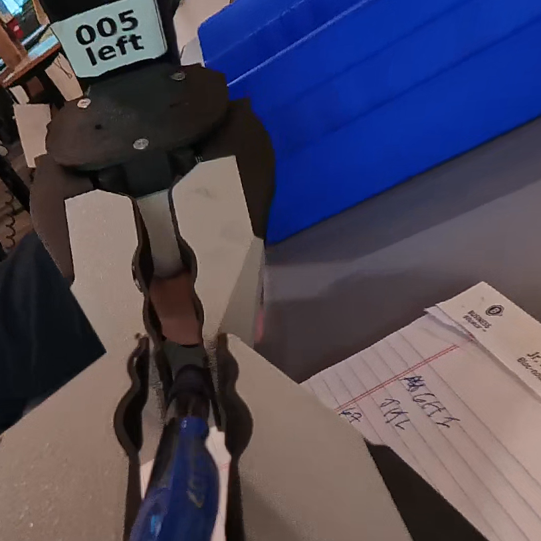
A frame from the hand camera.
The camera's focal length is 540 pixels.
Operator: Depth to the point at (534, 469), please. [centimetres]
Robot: 17.8 centimetres
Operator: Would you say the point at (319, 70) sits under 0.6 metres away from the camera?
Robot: yes
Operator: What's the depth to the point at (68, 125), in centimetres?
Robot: 22.2 centimetres
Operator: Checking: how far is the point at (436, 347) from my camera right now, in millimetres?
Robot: 237 millimetres
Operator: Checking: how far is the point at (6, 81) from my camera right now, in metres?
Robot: 3.547 metres
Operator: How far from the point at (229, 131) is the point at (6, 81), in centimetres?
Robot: 391.0 centimetres
